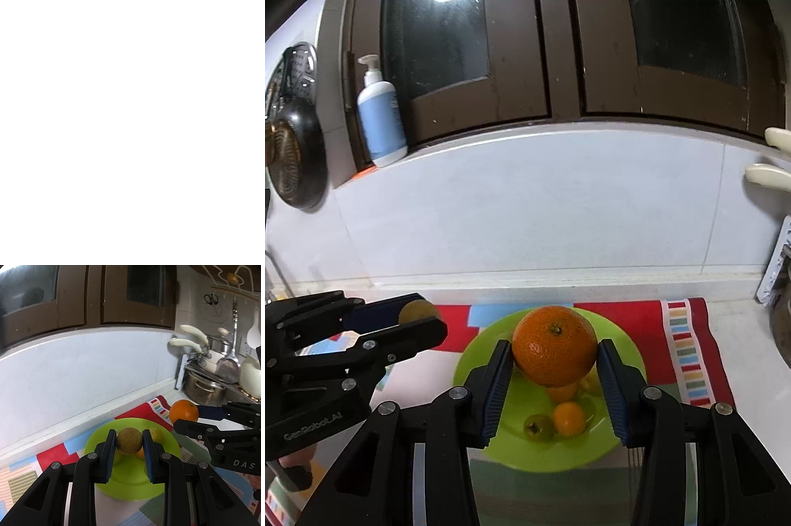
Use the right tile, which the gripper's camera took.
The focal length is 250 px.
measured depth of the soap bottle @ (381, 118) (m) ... 0.266
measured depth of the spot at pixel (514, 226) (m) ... 0.325
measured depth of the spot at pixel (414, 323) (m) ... 0.125
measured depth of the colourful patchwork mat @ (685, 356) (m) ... 0.252
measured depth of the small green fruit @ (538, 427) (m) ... 0.196
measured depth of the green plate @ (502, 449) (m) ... 0.191
